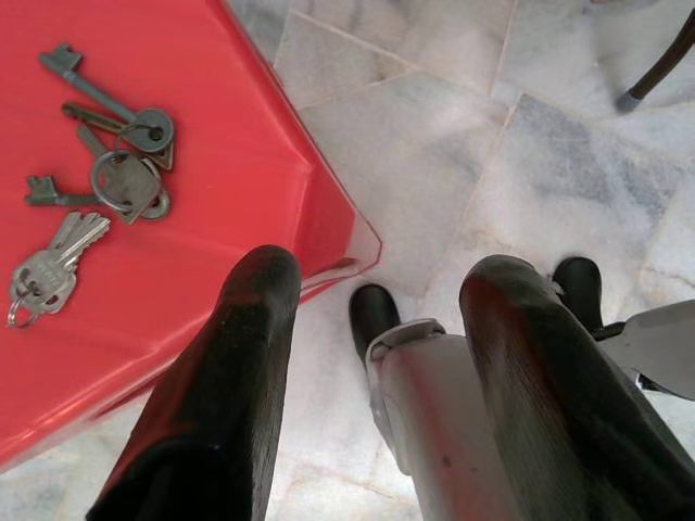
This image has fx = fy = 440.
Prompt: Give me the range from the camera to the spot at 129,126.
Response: It's about 0.183 m away.

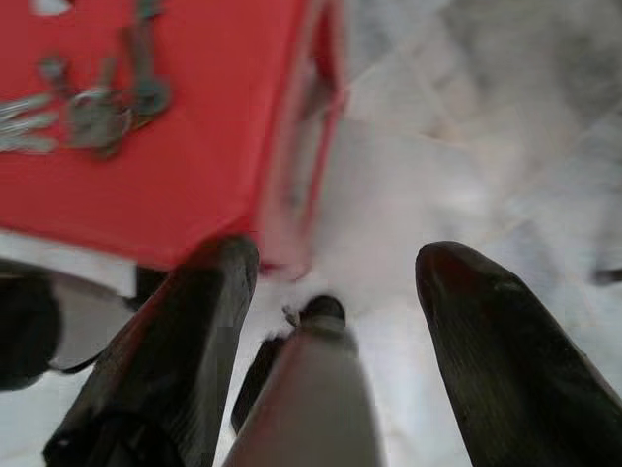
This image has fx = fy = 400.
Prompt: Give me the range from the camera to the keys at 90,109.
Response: It's about 0.193 m away.

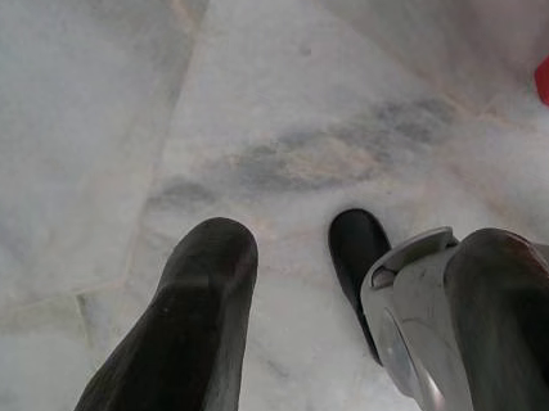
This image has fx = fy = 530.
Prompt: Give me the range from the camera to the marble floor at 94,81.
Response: It's about 0.680 m away.

